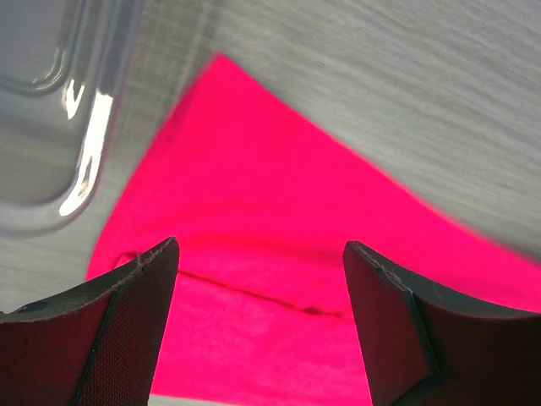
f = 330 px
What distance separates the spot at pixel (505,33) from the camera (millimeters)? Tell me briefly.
The estimated depth of the spot at pixel (505,33) from the camera is 271 mm.
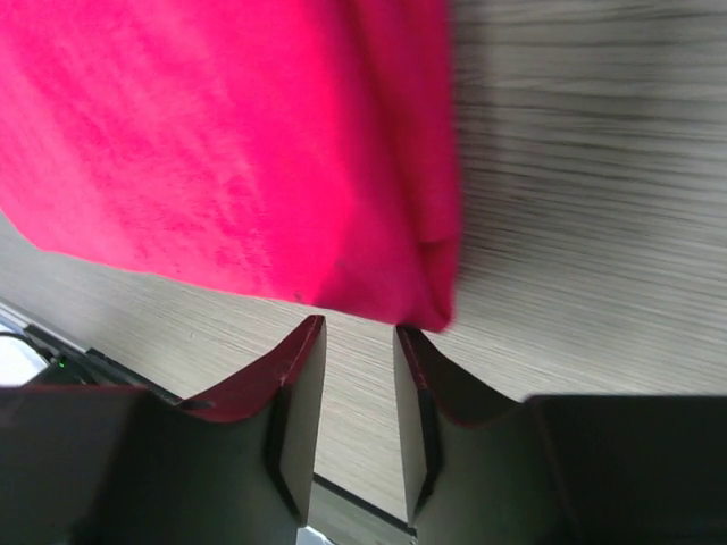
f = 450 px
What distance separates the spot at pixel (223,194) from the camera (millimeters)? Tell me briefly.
The estimated depth of the spot at pixel (223,194) from the camera is 127 mm.
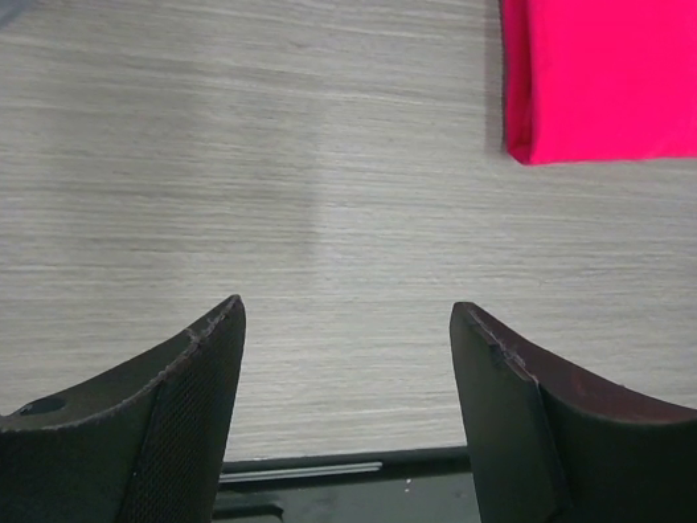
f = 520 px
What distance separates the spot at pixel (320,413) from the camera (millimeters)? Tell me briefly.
The estimated depth of the spot at pixel (320,413) from the camera is 328 mm.
